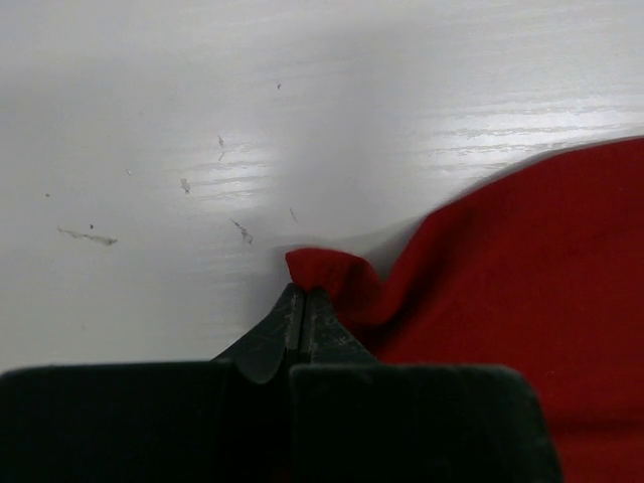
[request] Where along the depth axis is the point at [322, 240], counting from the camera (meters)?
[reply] 0.146 m.
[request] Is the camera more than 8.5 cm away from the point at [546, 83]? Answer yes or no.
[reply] Yes.
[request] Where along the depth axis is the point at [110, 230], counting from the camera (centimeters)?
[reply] 14.2 cm.
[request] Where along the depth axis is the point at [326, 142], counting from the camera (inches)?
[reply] 5.4 in.
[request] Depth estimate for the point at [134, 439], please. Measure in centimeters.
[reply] 3.0 cm.
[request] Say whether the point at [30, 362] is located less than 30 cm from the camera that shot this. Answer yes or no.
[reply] Yes.
